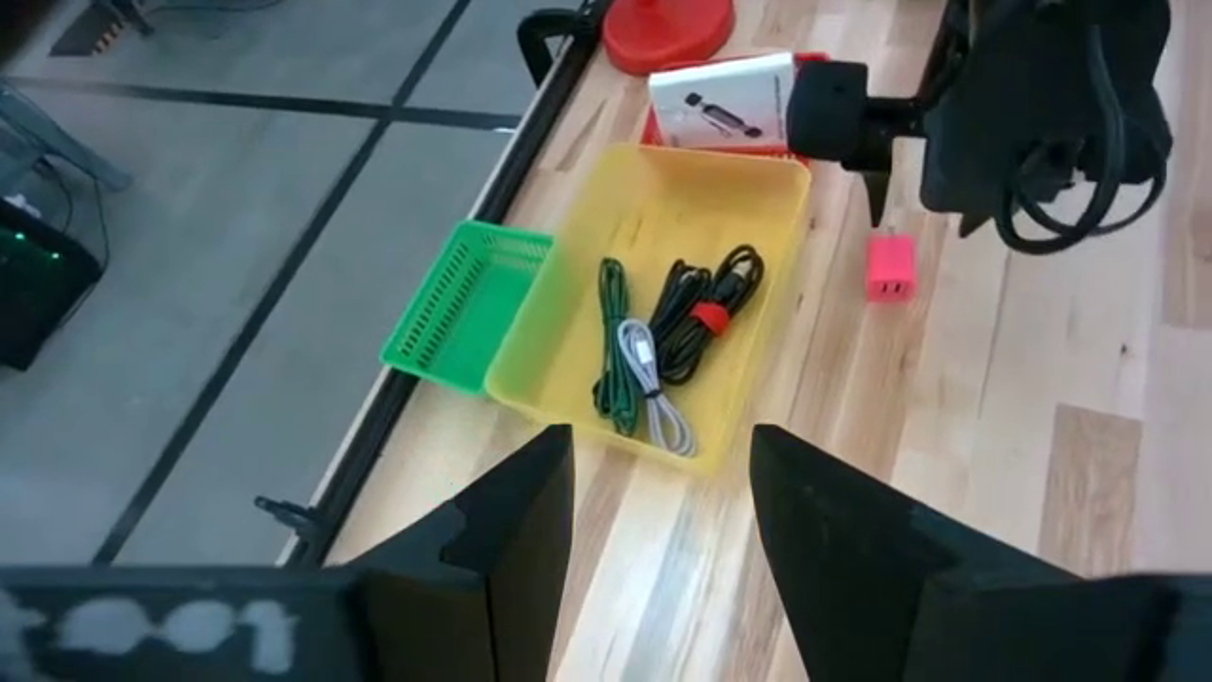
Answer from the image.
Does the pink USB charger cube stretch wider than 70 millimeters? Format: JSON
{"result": false}

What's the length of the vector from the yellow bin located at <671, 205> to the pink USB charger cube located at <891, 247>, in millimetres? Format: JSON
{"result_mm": 202}

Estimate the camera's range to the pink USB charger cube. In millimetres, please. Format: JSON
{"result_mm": 461}

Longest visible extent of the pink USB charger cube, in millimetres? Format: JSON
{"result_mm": 50}

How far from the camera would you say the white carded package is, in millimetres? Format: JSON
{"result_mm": 516}

